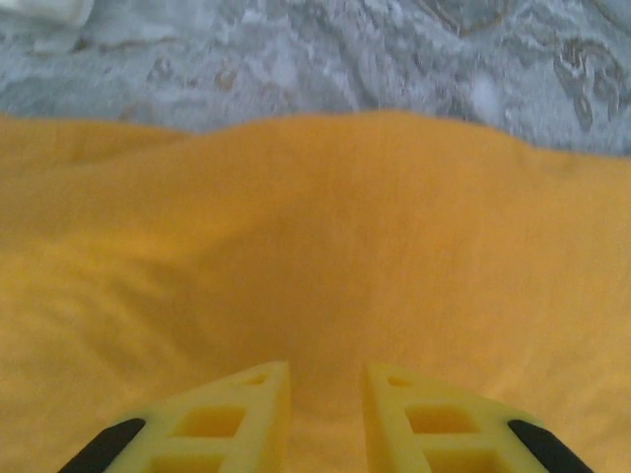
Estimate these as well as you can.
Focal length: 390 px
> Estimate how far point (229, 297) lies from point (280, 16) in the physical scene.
It comes to 10.6 cm.
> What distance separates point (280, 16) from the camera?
Maybe 14.6 cm.
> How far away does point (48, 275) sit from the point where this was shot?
Close to 10.9 cm.
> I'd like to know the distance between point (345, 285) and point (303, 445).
It's about 5.5 cm.
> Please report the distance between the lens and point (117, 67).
Estimated at 12.7 cm.
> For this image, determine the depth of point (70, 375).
11.0 cm or so.
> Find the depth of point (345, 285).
The depth is 13.7 cm.
